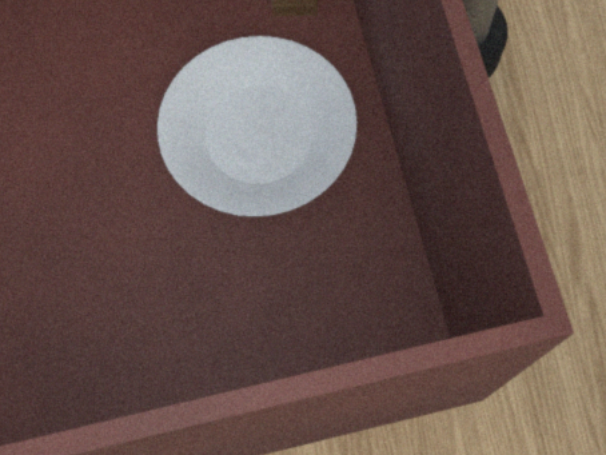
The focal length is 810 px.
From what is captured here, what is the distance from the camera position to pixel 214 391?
547mm

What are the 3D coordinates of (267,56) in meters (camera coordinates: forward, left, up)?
(0.614, 0.026, 0.128)

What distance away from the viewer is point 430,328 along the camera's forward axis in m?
0.556

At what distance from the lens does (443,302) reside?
547 mm

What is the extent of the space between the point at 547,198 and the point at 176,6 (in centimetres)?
32.3

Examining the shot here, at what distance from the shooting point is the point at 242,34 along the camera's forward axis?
0.639m

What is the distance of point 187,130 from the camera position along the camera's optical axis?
601 millimetres

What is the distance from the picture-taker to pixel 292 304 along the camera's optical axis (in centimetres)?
56.5

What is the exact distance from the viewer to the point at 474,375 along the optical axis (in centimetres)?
39.2

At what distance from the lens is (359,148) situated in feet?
1.977

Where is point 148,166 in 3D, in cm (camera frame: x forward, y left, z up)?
(60.4, 11.3, 4.5)

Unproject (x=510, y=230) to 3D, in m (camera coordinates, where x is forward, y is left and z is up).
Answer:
(0.357, -0.092, -0.001)

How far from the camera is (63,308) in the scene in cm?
57.0
